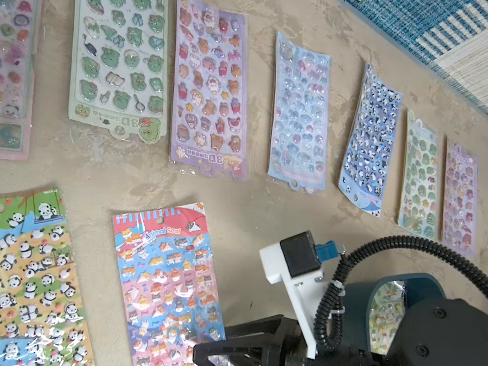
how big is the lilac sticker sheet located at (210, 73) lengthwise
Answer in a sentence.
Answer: Based on the photo, the length of the lilac sticker sheet located at (210, 73) is estimated at 20.0 cm.
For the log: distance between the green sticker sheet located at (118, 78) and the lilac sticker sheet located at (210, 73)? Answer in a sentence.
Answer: The straight-line distance between the green sticker sheet located at (118, 78) and the lilac sticker sheet located at (210, 73) is 10.8 cm.
